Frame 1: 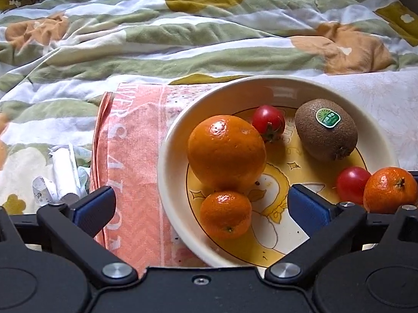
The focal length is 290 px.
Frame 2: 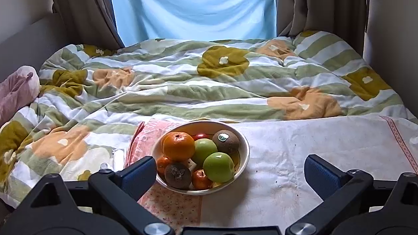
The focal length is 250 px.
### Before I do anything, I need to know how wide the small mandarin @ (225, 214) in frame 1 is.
1.4 in, roughly.

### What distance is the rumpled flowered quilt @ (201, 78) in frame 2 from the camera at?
Roughly 45.3 in from the viewpoint.

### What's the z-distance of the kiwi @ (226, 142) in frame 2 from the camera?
I'd say 19.1 in.

